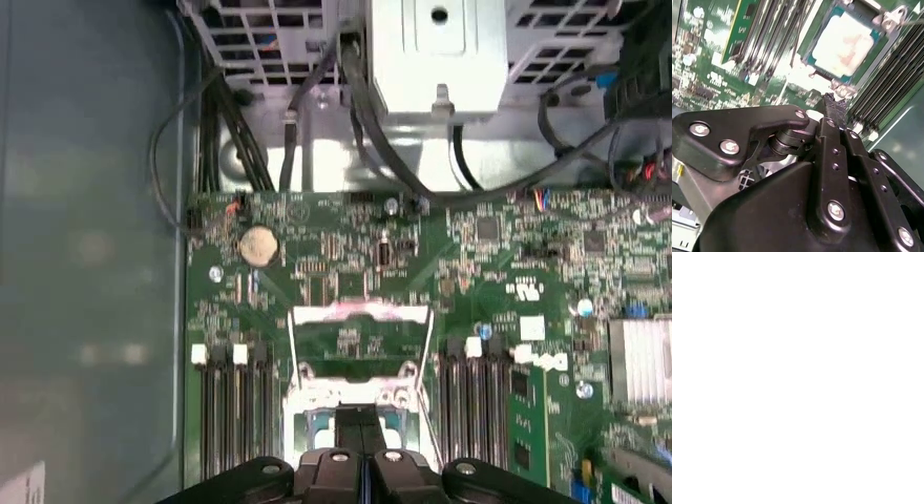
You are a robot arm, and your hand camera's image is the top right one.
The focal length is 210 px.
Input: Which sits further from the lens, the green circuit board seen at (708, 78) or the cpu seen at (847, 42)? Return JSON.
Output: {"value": "green circuit board"}
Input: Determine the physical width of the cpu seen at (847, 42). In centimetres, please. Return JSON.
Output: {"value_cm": 4.4}
